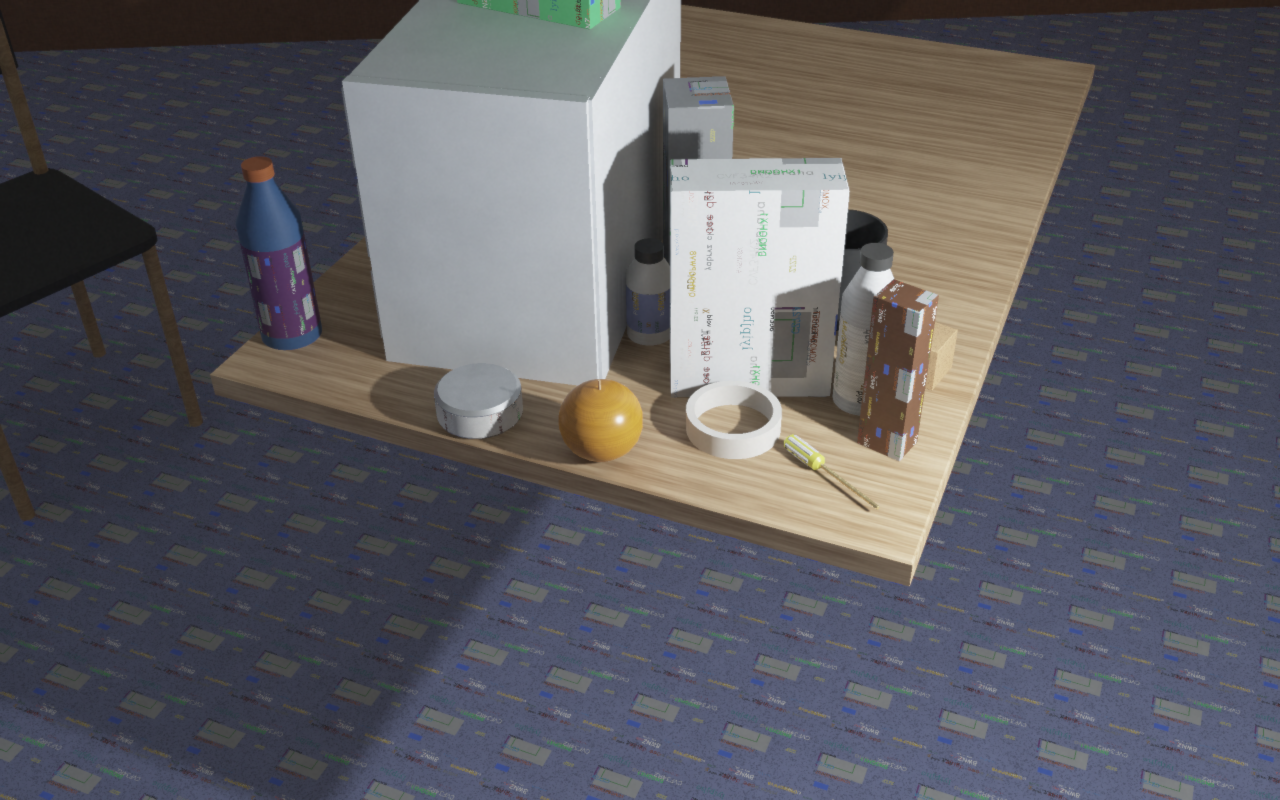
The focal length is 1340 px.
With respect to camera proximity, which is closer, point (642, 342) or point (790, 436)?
point (790, 436)

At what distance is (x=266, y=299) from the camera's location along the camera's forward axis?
1377mm

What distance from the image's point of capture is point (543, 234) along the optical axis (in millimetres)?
1258

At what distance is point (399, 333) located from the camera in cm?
137.1

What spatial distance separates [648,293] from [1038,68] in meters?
0.898

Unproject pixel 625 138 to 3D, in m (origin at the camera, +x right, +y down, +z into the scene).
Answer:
(-0.014, -0.258, 1.320)

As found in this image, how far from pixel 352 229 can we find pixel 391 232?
87.07 inches

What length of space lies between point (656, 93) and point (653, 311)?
24.5 cm

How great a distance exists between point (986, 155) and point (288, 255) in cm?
91.3

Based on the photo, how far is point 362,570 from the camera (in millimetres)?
2458

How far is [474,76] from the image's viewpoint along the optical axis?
1.212 meters

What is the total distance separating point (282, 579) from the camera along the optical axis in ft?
8.013

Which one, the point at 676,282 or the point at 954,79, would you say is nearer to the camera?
the point at 676,282

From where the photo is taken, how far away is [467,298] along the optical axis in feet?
4.345

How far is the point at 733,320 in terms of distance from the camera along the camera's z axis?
1.284 meters

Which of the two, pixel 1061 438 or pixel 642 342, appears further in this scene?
pixel 1061 438

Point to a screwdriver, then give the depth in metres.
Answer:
[818, 462], 1.241 metres

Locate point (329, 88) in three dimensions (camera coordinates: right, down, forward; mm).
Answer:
(-954, -957, 4109)
